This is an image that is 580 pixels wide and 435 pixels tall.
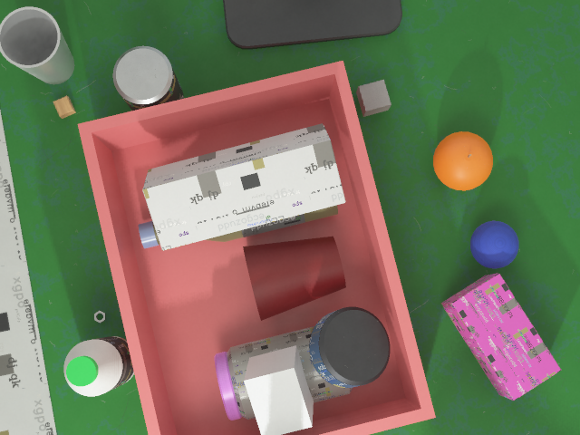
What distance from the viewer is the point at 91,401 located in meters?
1.062

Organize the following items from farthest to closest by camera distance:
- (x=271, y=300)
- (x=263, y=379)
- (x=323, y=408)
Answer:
(x=323, y=408), (x=271, y=300), (x=263, y=379)

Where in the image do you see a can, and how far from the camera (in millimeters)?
(349, 347), 952 millimeters

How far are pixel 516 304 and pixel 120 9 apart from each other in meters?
0.599

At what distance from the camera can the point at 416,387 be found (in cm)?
95.0

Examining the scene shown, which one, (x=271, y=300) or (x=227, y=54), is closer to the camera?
(x=271, y=300)

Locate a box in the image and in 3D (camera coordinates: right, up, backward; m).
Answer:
(501, 336), at (0.239, -0.135, -1.006)

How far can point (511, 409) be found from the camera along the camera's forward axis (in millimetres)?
1067

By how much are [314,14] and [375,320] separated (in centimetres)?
39.1

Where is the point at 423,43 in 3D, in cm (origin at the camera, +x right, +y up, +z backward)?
(16.7, 21.8, -111.1)

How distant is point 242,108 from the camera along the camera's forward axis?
1.036 metres

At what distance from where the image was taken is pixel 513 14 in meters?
1.116

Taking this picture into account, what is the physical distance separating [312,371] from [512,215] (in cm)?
32.1

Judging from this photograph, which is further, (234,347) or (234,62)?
(234,62)

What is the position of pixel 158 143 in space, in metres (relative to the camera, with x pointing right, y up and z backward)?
(-0.162, 0.091, -1.092)

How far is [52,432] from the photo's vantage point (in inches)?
73.26

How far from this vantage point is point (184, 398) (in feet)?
3.481

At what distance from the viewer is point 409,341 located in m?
0.955

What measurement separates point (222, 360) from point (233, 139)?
273mm
